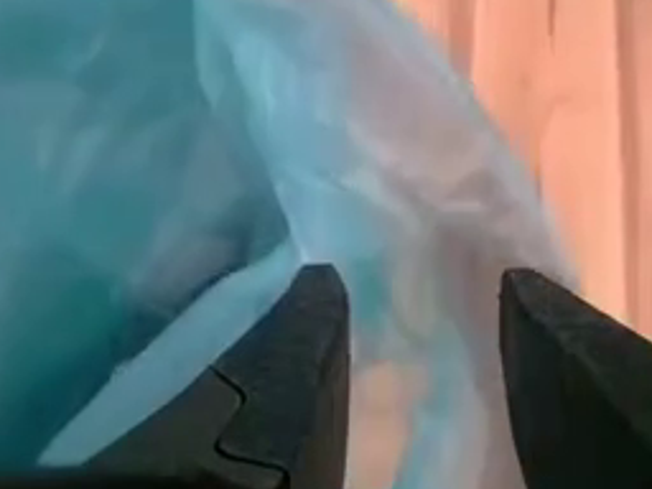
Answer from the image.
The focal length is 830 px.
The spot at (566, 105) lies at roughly 46cm from the camera.
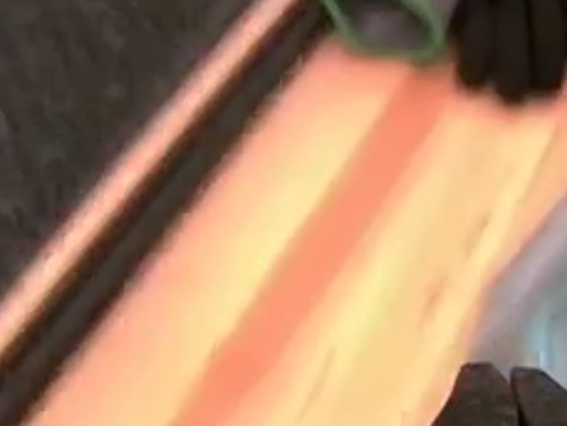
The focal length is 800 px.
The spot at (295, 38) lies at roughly 45cm from the camera.
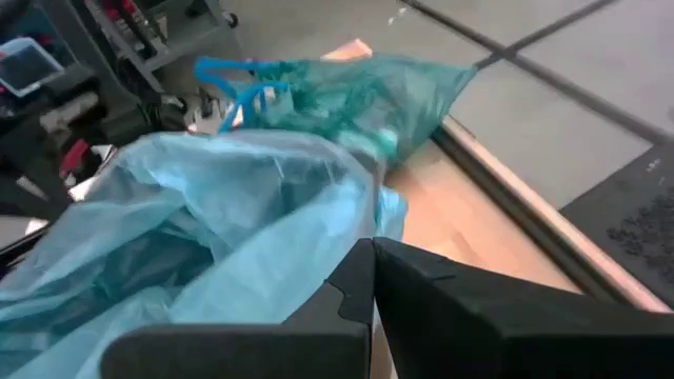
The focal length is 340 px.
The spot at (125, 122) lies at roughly 47cm from the camera.
